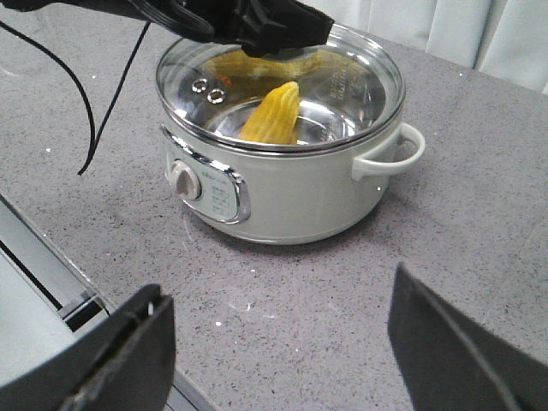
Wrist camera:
<question>Estimate the distance from the camera to pixel (x=176, y=367). Use millimetres. Just the number.</question>
<answer>352</answer>
<question>distance from camera to the yellow corn at (x=272, y=116), in millimetres? Just the number.</question>
<answer>442</answer>
<question>So how far away from us is pixel (x=508, y=368) in this picture, in millimetres? Just the number.</question>
<answer>71</answer>
<question>Please give distance of pixel (x=176, y=367) from the yellow corn at (x=272, y=116). Use millimetres. Just the number.</question>
<answer>256</answer>
<question>Camera distance of pixel (x=290, y=302), in millimetres? Just the number.</question>
<answer>393</answer>
<question>Work out how far pixel (x=160, y=44) is from the camera's viewpoint. Use millimetres. Just the number.</question>
<answer>744</answer>
<question>Which is nearer to us in this shot, pixel (x=485, y=74) or pixel (x=386, y=67)?</question>
<answer>pixel (x=386, y=67)</answer>
